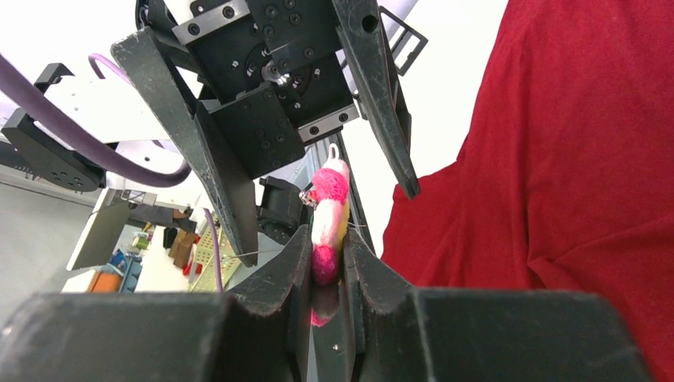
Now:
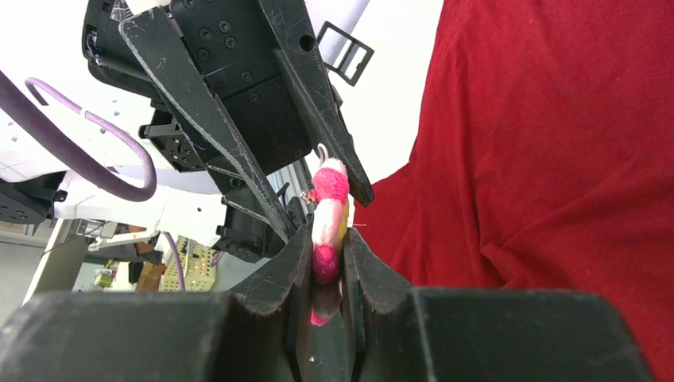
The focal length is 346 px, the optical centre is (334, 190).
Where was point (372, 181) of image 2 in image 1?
[418, 177]
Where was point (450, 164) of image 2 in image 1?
[502, 168]
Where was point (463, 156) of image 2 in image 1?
[518, 161]
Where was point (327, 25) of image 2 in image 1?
[381, 9]
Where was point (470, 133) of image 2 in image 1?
[528, 137]
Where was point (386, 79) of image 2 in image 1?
[439, 72]
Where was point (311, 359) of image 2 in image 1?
[335, 347]
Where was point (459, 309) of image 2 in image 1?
on the gripper
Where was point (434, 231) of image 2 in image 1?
[477, 237]
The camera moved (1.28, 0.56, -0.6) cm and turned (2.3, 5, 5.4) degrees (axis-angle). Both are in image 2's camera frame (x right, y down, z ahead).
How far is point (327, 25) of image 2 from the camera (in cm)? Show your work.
Same point in image 1: (381, 9)
Lens distortion: small
With the camera's turn undone = (381, 9) rotated by (-2.3, -5, -5.4) degrees = (334, 25)
Shift in x = 334 - 327 = 7 px, too small to triangulate
Depth by eye ~ 60.7 cm
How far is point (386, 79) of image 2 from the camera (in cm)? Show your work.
Same point in image 1: (439, 72)
Lens distortion: small
With the camera's turn undone = (439, 72) rotated by (-2.3, -5, -5.4) degrees = (395, 82)
Shift in x = 395 - 386 = 9 px, too small to triangulate
Depth by eye ~ 52.1 cm
